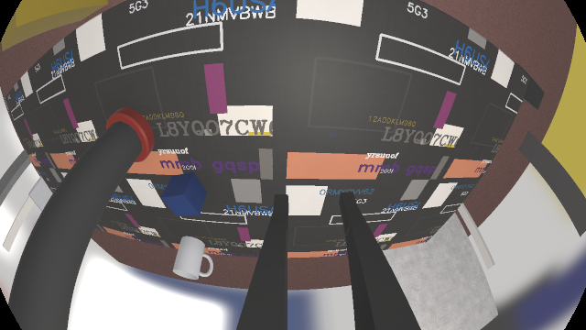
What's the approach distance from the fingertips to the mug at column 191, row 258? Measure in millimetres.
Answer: 83 millimetres.
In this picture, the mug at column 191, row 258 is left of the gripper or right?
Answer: Left.
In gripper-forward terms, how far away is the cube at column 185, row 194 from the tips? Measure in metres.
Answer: 0.094 metres.
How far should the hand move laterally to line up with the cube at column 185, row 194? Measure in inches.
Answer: 6.7 inches left.
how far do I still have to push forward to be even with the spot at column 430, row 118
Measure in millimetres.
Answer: 151 millimetres.
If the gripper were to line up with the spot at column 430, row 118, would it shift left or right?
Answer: Right.
